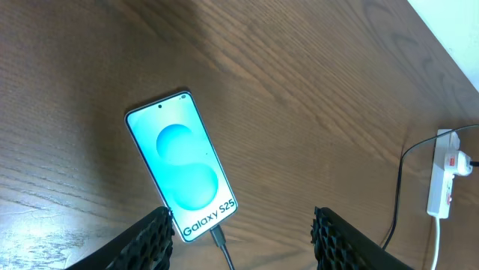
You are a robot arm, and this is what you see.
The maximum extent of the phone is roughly 5.7 inches.
